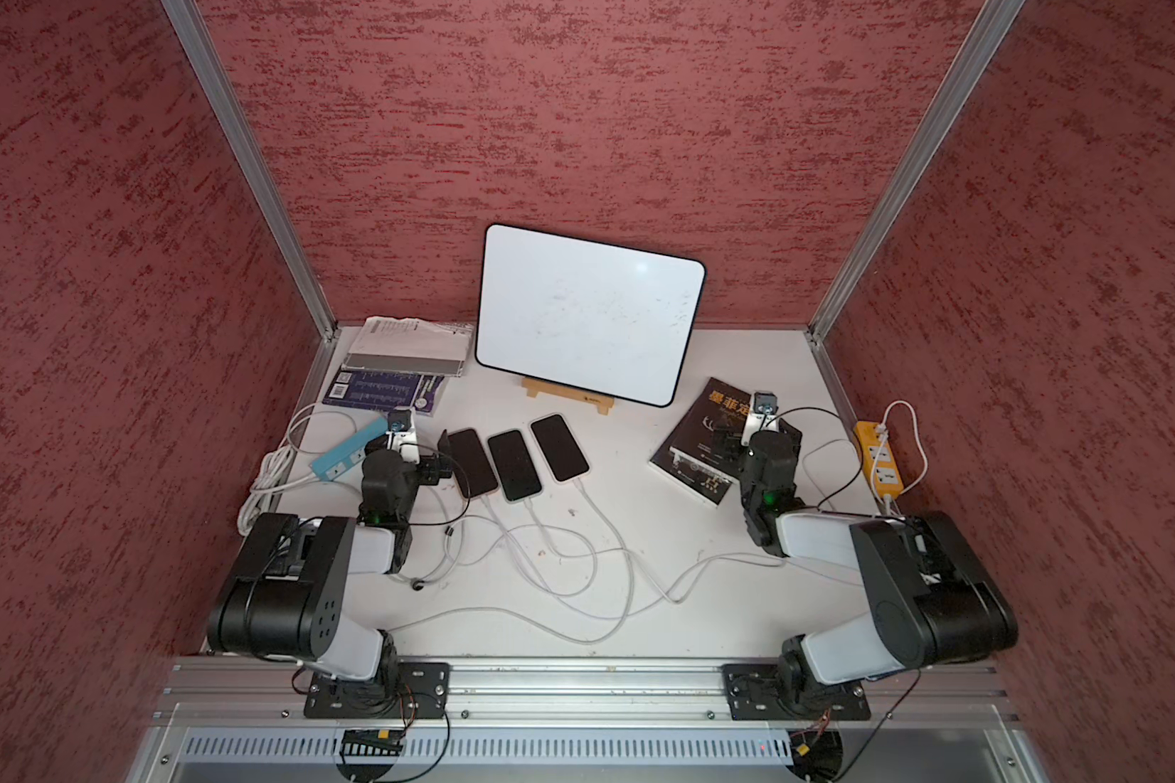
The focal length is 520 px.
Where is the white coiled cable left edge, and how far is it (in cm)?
(267, 481), 98.0 cm
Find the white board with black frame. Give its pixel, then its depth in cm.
(609, 321), 98.3 cm
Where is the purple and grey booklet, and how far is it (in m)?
(395, 363), 1.113 m
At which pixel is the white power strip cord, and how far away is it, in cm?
(882, 429), 101.6 cm
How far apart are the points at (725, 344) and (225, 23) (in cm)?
111.7
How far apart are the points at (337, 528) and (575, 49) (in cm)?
76.5
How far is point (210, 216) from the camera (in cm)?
84.6
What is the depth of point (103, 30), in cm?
65.1
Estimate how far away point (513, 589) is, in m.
0.853
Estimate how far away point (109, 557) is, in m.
0.659
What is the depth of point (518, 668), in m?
0.784
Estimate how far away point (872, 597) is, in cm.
49.6
